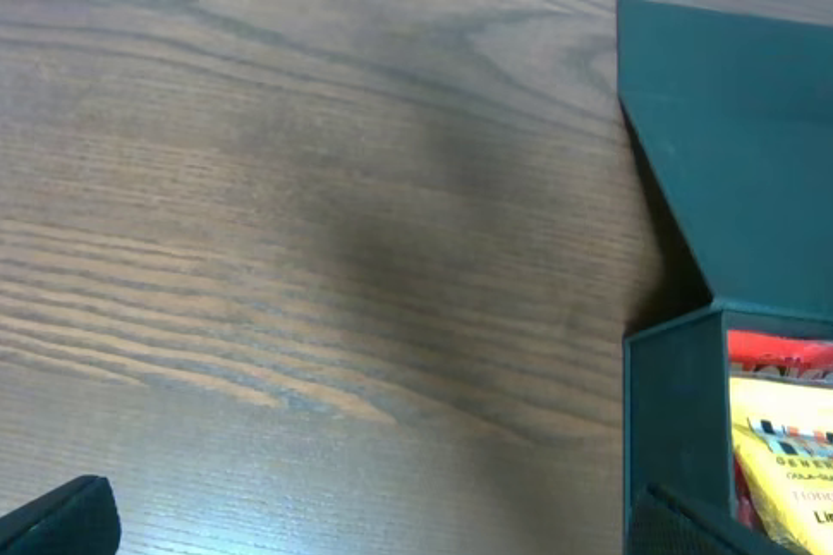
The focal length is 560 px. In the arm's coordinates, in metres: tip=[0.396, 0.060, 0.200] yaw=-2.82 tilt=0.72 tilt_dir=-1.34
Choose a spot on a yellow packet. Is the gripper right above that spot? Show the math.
Yellow packet: pixel (823, 439)
Spot straight below the gripper: (333, 474)
Gap right in the picture ~ 0.221 m
Gap up in the picture ~ 0.017 m
Picture right, in the arm's axes = (cos(yaw), sin(yaw)) = (cos(-2.82), sin(-2.82)) = (-0.949, -0.316)
Picture up, in the arm's axes = (-sin(yaw), cos(yaw)) = (0.316, -0.949)
Move = gap right * picture right + gap up * picture up = 0.221 * (-0.949, -0.316) + 0.017 * (0.316, -0.949) = (-0.204, -0.086) m
Goal = tip + move = (0.396, 0.060) + (-0.204, -0.086) = (0.192, -0.026) m
Distance to move = sqrt((-0.204)**2 + (-0.086)**2) = 0.221 m
Lined up (within 0.02 m)? 0.221 >= 0.02, so no
